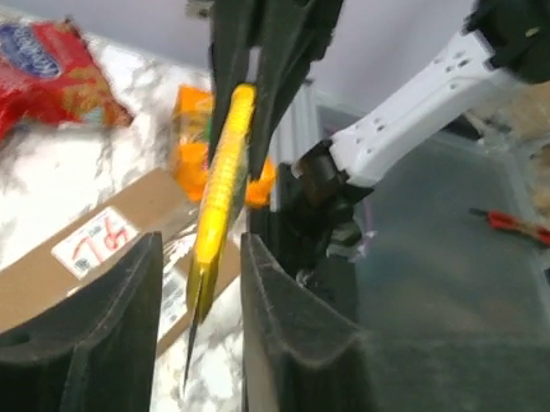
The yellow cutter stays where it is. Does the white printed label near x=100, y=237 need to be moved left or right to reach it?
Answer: right
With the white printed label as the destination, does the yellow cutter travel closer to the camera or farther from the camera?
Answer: farther
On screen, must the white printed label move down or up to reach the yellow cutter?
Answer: up
